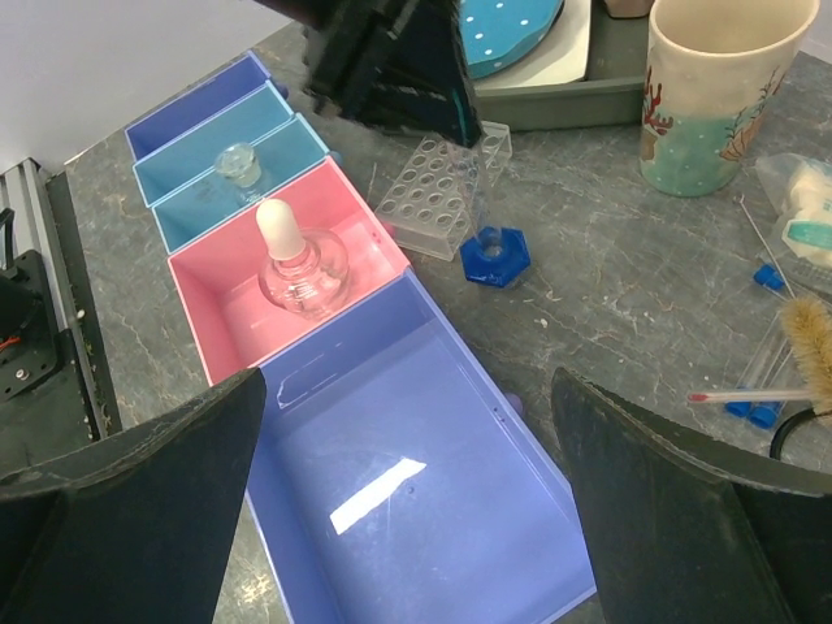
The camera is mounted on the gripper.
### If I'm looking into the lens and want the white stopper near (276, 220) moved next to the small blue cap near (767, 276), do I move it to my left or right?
left

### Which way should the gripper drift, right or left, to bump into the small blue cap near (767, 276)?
right

